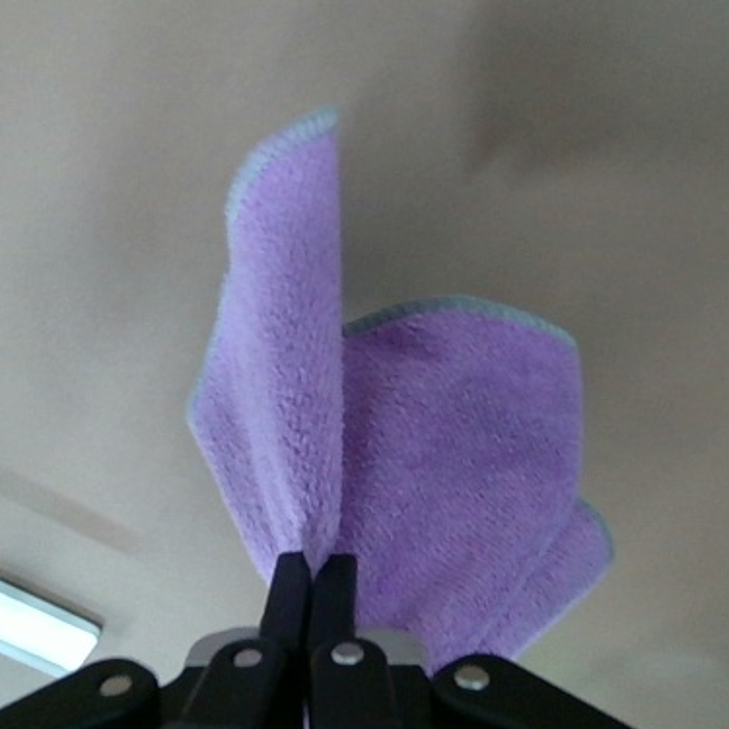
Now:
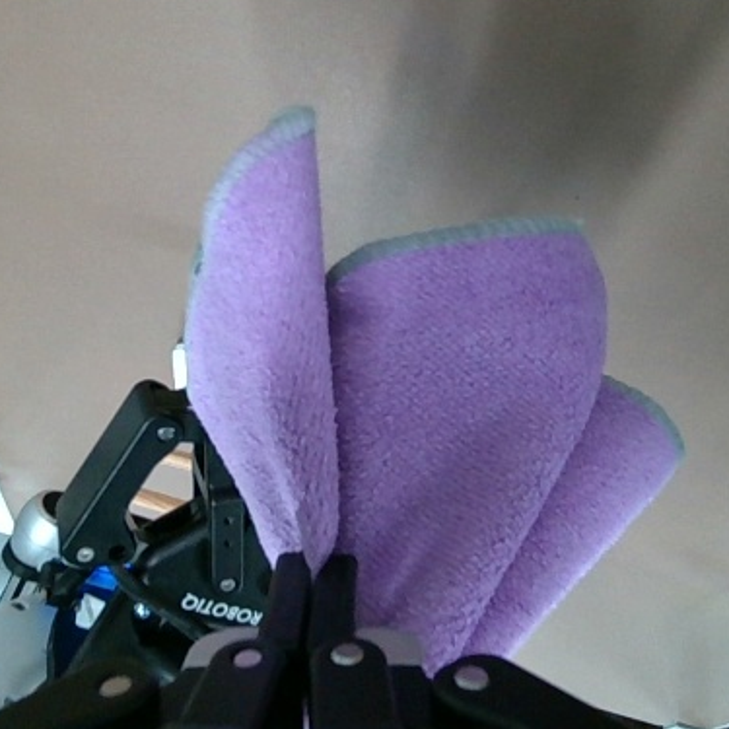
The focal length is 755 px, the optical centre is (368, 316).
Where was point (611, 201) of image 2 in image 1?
hidden
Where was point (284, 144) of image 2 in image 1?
moved
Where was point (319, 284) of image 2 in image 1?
moved
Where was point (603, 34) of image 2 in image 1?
hidden
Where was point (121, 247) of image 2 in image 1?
out of view
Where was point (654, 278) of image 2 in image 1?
hidden
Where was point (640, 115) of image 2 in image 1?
hidden
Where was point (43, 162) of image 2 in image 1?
out of view
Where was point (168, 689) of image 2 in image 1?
on the gripper
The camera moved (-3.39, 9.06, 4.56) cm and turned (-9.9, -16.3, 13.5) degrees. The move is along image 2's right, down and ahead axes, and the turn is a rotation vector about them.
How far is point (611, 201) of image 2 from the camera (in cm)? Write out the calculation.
Same point in image 1: hidden, so can't triangulate
Depth by eye ≈ 44.2 cm
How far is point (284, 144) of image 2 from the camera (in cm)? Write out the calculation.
Same point in image 1: it moved, so can't triangulate
Depth by eye ≈ 17.3 cm
